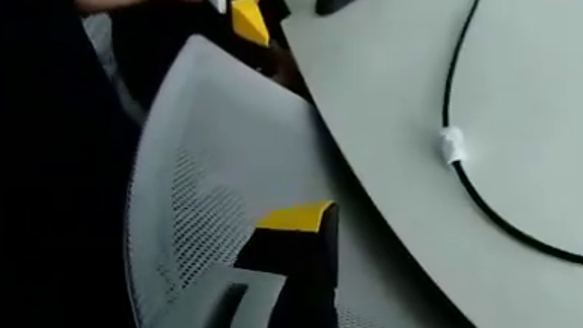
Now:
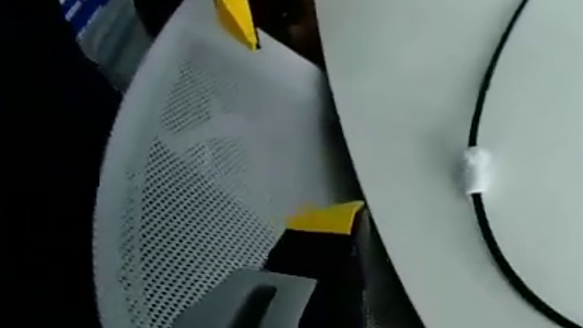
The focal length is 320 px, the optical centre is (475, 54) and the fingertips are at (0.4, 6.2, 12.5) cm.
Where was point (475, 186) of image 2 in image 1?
[454, 156]
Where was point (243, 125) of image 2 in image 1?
[248, 141]
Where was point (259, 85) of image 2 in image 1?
[254, 113]
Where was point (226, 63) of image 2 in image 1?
[226, 94]
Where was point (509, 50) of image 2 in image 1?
[466, 50]
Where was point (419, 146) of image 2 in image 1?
[401, 132]
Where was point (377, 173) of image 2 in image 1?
[369, 158]
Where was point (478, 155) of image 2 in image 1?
[452, 133]
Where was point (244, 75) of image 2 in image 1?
[242, 105]
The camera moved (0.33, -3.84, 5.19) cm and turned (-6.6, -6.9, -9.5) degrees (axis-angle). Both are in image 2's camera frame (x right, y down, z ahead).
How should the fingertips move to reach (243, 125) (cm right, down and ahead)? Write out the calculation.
In image 1: (248, 141)
Lens distortion: too large to triangulate
Depth ≈ 20.0 cm
Right of the camera ≈ -18.4 cm
Down from the camera ≈ 5.7 cm
Offset = (right, down, depth) − fingertips = (-18.4, 5.7, 20.0) − (0.4, 6.2, 12.5) = (-18.8, -0.5, 7.5) cm
Between the fingers? no
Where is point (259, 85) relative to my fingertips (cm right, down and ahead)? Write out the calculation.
In image 1: (254, 113)
Lens distortion: too large to triangulate
Depth ≈ 24.2 cm
Right of the camera ≈ -19.6 cm
Down from the camera ≈ 2.8 cm
Offset = (right, down, depth) − fingertips = (-19.6, 2.8, 24.2) − (0.4, 6.2, 12.5) = (-20.0, -3.4, 11.7) cm
Between the fingers? no
